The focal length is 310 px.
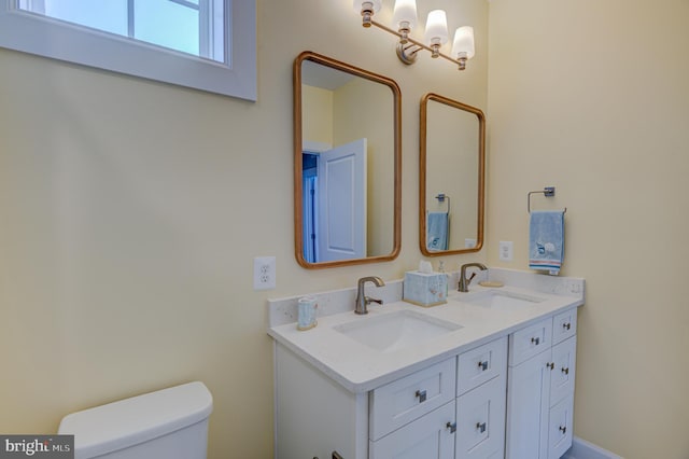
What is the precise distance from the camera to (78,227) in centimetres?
88

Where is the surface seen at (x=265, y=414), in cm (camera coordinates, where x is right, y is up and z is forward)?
(-30, -71, 120)

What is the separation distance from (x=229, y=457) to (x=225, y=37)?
1.49 metres

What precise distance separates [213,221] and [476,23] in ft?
6.34

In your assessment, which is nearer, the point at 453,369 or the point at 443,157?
the point at 453,369

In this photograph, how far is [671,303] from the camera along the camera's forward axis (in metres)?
1.36

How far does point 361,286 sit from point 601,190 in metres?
1.29

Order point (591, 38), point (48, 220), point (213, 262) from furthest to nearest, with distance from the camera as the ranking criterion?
1. point (591, 38)
2. point (213, 262)
3. point (48, 220)

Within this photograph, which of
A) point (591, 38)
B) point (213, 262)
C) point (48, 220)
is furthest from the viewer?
point (591, 38)

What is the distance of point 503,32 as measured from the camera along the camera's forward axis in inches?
75.0

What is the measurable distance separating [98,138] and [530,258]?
1.97 m

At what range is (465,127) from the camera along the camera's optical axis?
190cm

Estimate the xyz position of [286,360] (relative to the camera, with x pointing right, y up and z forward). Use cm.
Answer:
(-21, -47, 113)

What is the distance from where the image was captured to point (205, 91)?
1.05m

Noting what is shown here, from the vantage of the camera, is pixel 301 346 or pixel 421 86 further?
pixel 421 86

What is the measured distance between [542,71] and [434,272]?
4.14ft

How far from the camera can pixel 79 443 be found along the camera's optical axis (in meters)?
0.74

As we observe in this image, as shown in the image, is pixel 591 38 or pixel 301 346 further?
pixel 591 38

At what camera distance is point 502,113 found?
6.33 ft

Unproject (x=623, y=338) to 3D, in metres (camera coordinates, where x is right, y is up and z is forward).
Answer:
(1.33, -0.52, 1.50)

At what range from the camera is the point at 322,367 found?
90 centimetres

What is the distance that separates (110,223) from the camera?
93 cm

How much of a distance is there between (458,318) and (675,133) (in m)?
1.22
